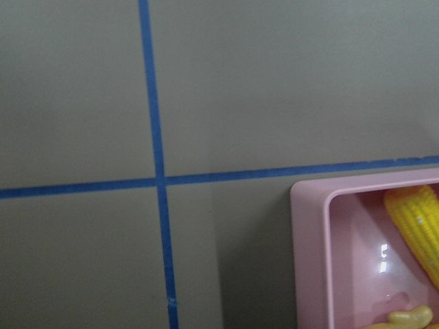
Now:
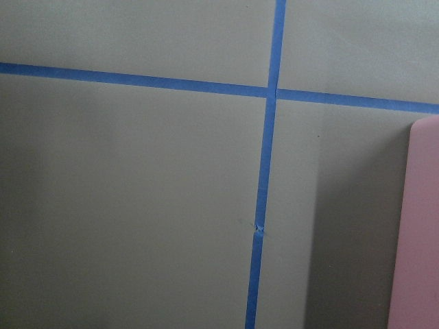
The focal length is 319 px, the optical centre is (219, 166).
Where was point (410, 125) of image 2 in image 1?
[290, 187]
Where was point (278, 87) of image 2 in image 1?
[165, 176]
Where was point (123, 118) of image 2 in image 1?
[24, 228]
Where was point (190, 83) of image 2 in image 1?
[82, 186]
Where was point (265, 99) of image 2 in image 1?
[155, 187]
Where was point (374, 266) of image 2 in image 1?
[279, 311]
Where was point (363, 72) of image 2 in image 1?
[241, 149]
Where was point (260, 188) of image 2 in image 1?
[166, 266]
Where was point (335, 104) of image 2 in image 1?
[220, 181]
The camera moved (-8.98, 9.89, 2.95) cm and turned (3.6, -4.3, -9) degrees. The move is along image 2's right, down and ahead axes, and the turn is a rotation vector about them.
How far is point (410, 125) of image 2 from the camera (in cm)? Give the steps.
Same point in image 1: (290, 187)
Lens distortion: small
Without the rotation = (290, 187) rotated by (-3.6, 4.3, 9) degrees = (310, 221)
Disparity in x = 310 - 410 = -100 px
Pixels from centre = 310 - 219 = 91 px
Depth = (focal length * move right - pixels from centre * move ahead) / disparity = (319 * (-8.98) - 91 * 2.95) / (-100) = (-2864.62 - 268.45) / (-100) = -3133.07 / (-100) = 31.3 cm
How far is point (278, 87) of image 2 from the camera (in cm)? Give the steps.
Same point in image 1: (165, 176)
Lens distortion: small
Without the rotation = (165, 176) rotated by (-3.6, 4.3, 9) degrees = (187, 189)
Disparity in y = 189 - 87 = 102 px
Pixels from centre = 189 - 166 = 23 px
Depth = (focal length * move down - pixels from centre * move ahead) / disparity = (319 * 9.89 - 23 * 2.95) / 102 = (3154.91 - 67.85) / 102 = 3087.06 / 102 = 30.3 cm
